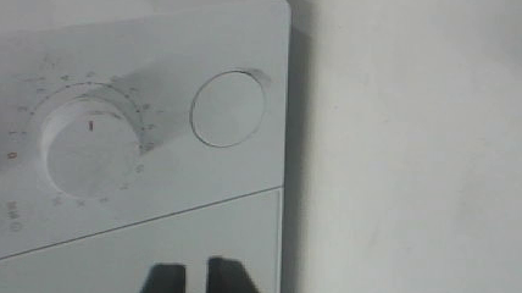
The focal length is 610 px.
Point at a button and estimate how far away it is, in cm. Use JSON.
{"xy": [227, 106], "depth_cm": 24.7}
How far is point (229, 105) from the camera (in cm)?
24.7
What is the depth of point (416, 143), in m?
0.20
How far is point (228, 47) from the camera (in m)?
0.24
